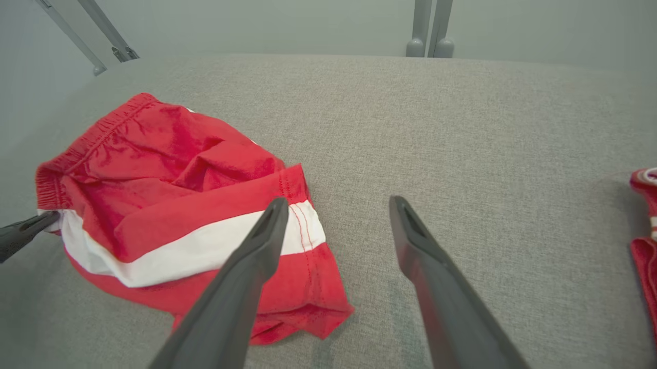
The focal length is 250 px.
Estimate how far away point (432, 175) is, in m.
0.226
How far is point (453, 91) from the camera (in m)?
0.288
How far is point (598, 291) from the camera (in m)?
0.162
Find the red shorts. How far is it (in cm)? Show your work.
Position in the image: (169, 169)
Edges: (162, 310), (228, 124)
Span in pixels = √((228 - 162)² + (310 - 124)²) = 197 px
True span ≈ 16.8 cm
Depth = focal length × true span / span in pixels = 250 × 16.8 / 197 = 21.3 cm
